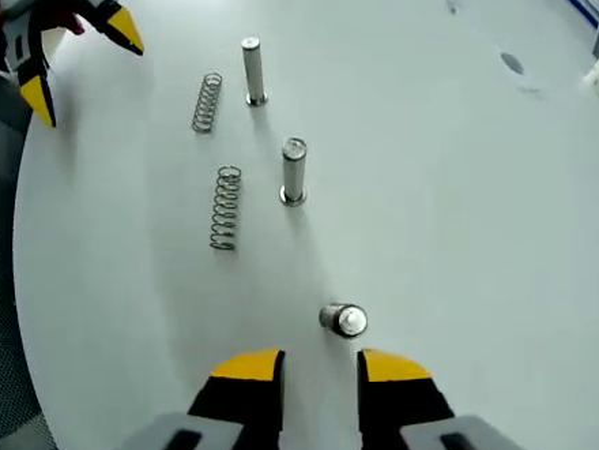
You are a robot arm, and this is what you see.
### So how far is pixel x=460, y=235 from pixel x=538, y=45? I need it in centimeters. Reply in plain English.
The actual distance between pixel x=460, y=235 and pixel x=538, y=45 is close to 44.1 cm.

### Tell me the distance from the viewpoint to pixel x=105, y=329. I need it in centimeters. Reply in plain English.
The camera sees pixel x=105, y=329 at a depth of 15.4 cm.

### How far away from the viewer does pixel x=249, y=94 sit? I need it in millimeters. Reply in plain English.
Along the camera's viewing axis, pixel x=249, y=94 is 198 mm out.

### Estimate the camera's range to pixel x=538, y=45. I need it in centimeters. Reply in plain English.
Seen from the camera, pixel x=538, y=45 lies at a depth of 28.8 cm.

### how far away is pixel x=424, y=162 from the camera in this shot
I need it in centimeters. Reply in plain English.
From the lens, pixel x=424, y=162 is about 19.8 cm away.

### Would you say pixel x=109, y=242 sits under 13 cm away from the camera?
Nope

